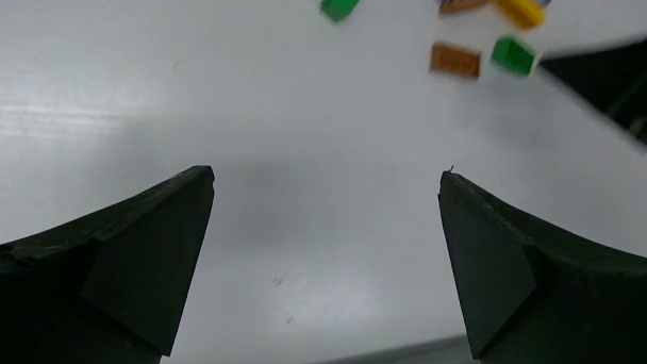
### Picture a shutter sliding up over the image from the bottom. Which gets covered first: the yellow lego at (x=514, y=2) or the brown lego at (x=450, y=59)?
The brown lego

### Would the centre of the photo get closer to the yellow lego at (x=514, y=2) if the yellow lego at (x=514, y=2) were nudged slightly leftward?
Yes

